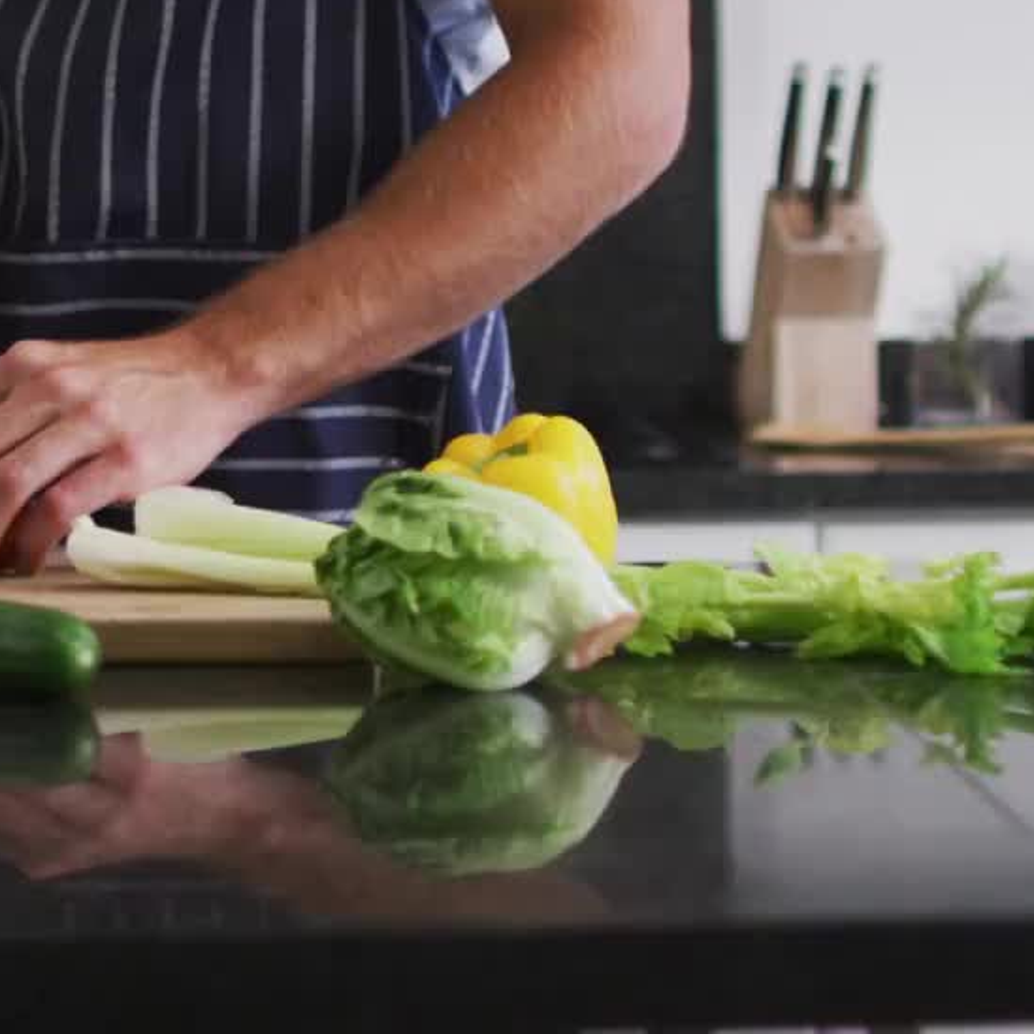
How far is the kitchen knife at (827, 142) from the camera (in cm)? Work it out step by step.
Edge pixels: (837, 68), (816, 232)
Actual size parallel to the image plane ≈ 16.8 cm
Apparent size = sqrt((837 - 816)^2 + (232 - 68)^2) = 165 px
Focal length ≈ 2300 px
Distance = focal length * actual size / apparent size = 2300 * 16.8 / 165 = 234.2 cm
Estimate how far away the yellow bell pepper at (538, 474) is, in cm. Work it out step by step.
Edge pixels: (429, 462), (616, 559)
Actual size parallel to the image plane ≈ 8.8 cm
Apparent size = sqrt((616 - 429)^2 + (559 - 462)^2) = 211 px
Distance = focal length * actual size / apparent size = 2300 * 8.8 / 211 = 95.9 cm
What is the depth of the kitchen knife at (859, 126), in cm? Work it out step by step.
Edge pixels: (873, 66), (851, 201)
Actual size parallel to the image plane ≈ 14.0 cm
Apparent size = sqrt((873 - 851)^2 + (201 - 66)^2) = 137 px
Distance = focal length * actual size / apparent size = 2300 * 14.0 / 137 = 235.0 cm
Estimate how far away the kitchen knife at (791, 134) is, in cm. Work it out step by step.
Edge pixels: (798, 62), (784, 191)
Actual size parallel to the image plane ≈ 13.5 cm
Apparent size = sqrt((798 - 784)^2 + (191 - 62)^2) = 130 px
Distance = focal length * actual size / apparent size = 2300 * 13.5 / 130 = 238.8 cm
